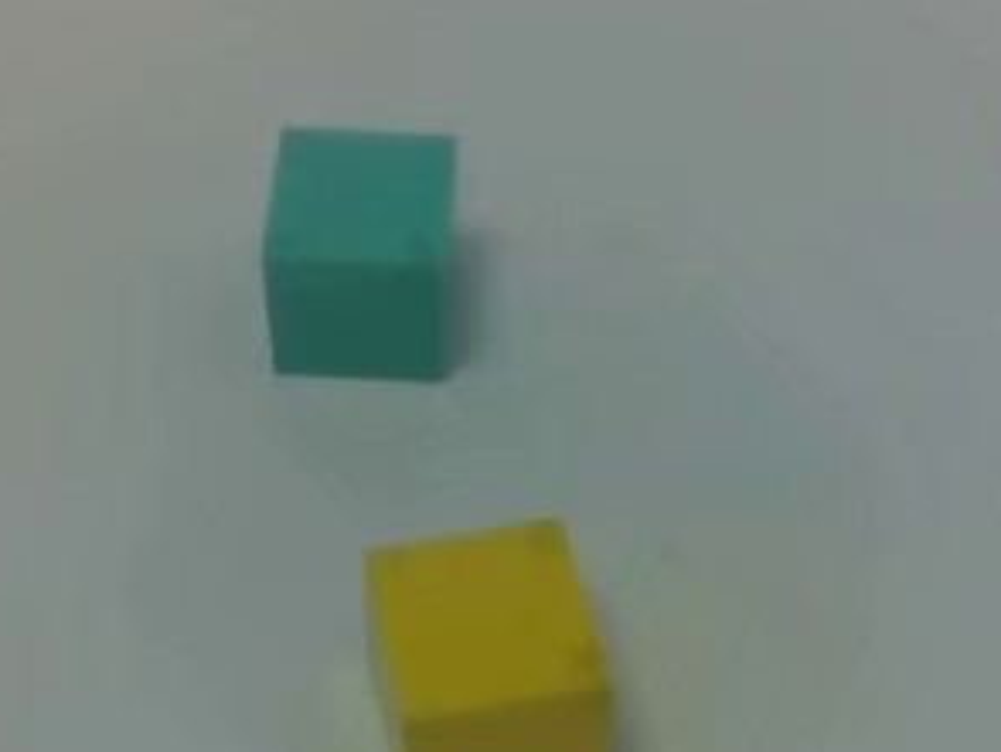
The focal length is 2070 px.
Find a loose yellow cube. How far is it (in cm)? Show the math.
Position in the image: (488, 665)
Edge pixels: (384, 689), (605, 648)
Size in the image = √((605 − 384)² + (689 − 648)²) = 225 px
Actual size ≈ 4.3 cm
Depth = focal length × actual size / size in the image = 2070 × 4.3 / 225 = 39.6 cm
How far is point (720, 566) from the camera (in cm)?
46.3
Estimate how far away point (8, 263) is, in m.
0.519
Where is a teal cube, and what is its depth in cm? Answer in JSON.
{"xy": [362, 253], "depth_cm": 47.0}
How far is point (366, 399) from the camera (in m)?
0.494
